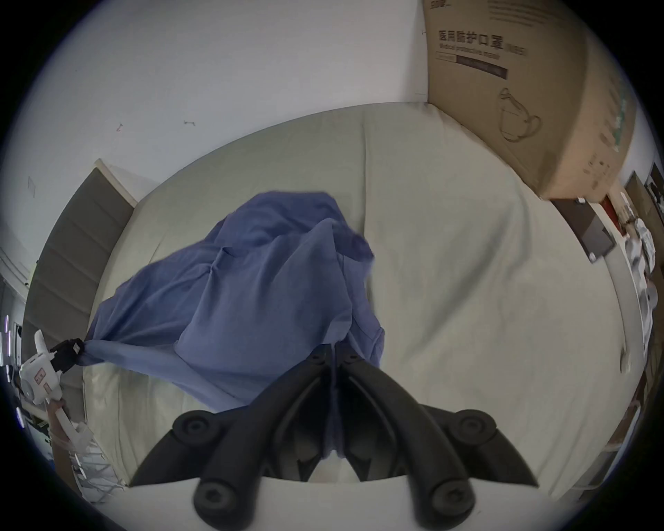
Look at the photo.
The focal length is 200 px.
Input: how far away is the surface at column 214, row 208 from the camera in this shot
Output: ~36.4 centimeters
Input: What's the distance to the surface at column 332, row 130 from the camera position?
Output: ~44.4 centimeters
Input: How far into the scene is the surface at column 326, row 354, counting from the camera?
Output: ~9.5 centimeters
